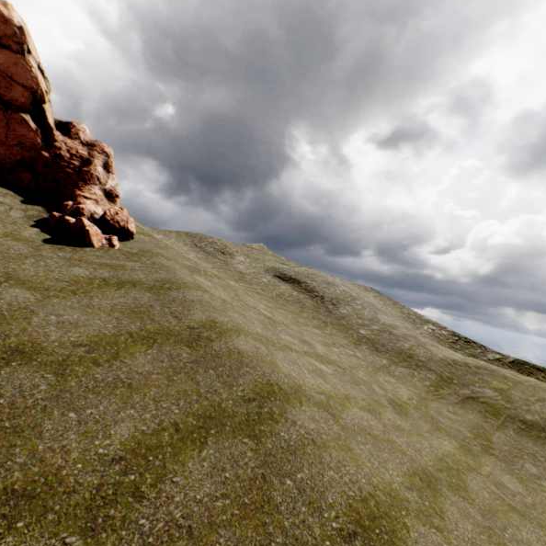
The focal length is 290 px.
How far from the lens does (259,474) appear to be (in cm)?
559

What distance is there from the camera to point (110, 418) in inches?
227

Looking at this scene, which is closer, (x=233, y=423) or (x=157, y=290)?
(x=233, y=423)

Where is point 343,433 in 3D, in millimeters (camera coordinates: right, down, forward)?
(1873, 4258, 7795)

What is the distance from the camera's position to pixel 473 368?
69.2 feet

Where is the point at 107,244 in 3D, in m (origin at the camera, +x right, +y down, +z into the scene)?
(-7.15, -1.20, 12.80)

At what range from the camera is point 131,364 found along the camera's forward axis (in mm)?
7165

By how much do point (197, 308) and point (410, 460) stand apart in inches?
325

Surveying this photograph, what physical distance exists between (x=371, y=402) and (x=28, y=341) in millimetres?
11833

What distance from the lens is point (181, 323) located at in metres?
9.35

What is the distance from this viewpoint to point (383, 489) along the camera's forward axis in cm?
654

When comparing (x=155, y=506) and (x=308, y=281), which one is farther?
(x=308, y=281)

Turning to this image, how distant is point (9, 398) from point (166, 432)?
289 centimetres

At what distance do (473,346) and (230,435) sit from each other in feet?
149

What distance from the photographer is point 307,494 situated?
18.2 feet

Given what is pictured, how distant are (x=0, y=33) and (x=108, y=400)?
661 inches

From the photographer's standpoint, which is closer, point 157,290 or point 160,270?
point 157,290

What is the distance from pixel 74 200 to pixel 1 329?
965 centimetres

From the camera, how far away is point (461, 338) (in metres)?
42.0

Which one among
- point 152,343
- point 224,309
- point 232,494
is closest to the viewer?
point 232,494

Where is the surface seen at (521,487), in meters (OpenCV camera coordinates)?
(9.31, 8.04, 10.92)

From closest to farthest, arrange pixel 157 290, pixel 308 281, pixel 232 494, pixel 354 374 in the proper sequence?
pixel 232 494 → pixel 157 290 → pixel 354 374 → pixel 308 281

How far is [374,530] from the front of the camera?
5325 millimetres
